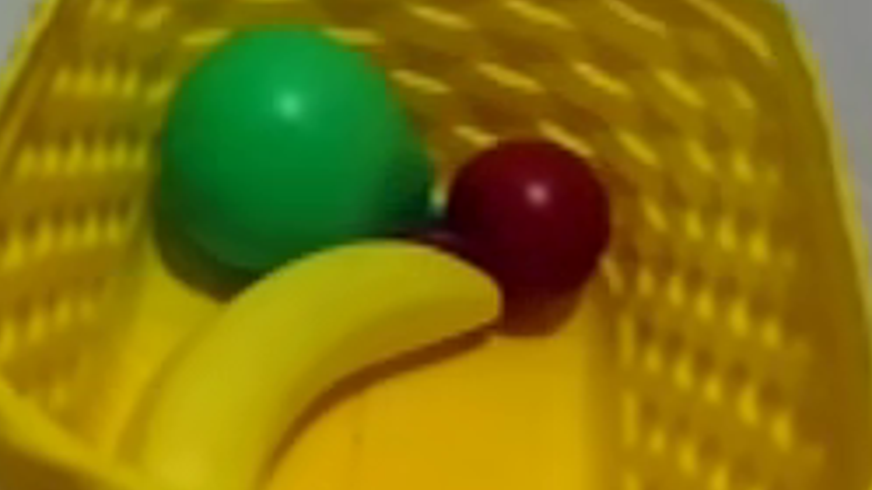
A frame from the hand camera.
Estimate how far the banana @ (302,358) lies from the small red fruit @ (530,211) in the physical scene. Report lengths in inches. 3.2 inches.
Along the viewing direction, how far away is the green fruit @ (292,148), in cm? 34.2 centimetres.
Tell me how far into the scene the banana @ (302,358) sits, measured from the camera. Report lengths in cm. 32.2 centimetres.
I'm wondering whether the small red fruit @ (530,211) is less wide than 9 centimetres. Yes.
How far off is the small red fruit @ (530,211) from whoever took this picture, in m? 0.361 metres.
